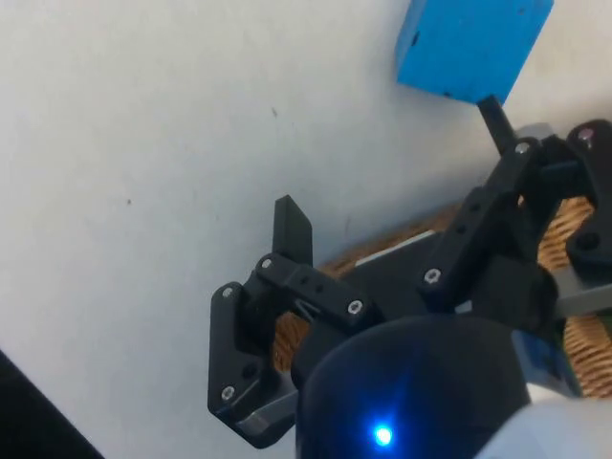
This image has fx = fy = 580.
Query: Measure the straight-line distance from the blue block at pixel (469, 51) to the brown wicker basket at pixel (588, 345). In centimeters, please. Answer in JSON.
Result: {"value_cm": 23.2}
